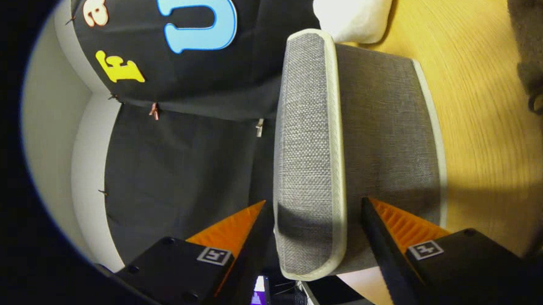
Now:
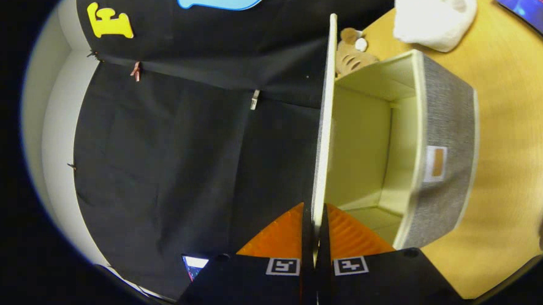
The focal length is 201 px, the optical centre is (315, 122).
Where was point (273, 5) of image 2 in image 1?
[246, 39]
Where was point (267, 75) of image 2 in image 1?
[267, 104]
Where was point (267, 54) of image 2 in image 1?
[260, 83]
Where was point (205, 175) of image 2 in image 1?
[222, 198]
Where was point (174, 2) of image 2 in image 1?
[168, 49]
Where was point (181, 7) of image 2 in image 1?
[174, 52]
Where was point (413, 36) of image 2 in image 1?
[329, 37]
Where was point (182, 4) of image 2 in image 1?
[175, 50]
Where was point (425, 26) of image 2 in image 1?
[334, 23]
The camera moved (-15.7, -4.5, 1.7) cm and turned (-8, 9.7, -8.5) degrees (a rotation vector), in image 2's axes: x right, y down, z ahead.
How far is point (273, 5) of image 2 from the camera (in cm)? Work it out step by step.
Match in image 1: (246, 39)
Lens distortion: too large to triangulate
Depth ≈ 51.7 cm
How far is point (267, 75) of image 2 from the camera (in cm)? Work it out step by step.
Match in image 1: (267, 104)
Lens distortion: too large to triangulate
Depth ≈ 92.1 cm
